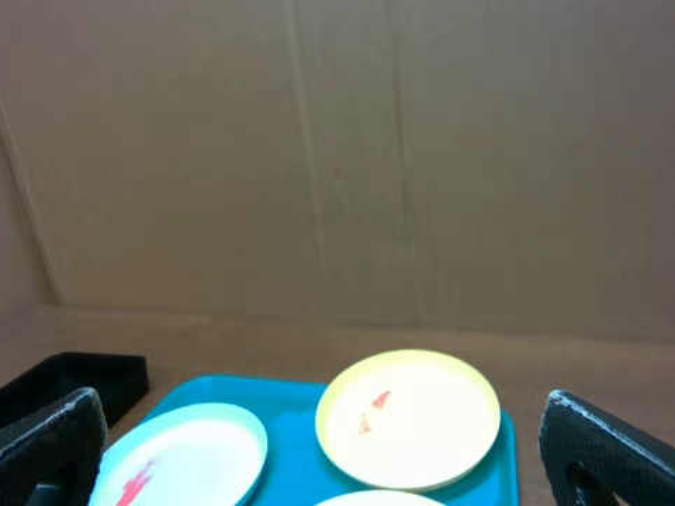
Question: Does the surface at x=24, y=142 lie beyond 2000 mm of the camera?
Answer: nope

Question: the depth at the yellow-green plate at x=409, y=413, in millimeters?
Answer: around 491 mm

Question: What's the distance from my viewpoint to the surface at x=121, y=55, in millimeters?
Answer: around 737 mm

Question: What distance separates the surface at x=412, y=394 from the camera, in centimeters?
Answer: around 51.6 cm

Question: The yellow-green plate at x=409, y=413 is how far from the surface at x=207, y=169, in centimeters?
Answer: around 49.7 cm

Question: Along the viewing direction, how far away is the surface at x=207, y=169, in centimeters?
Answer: around 74.6 cm

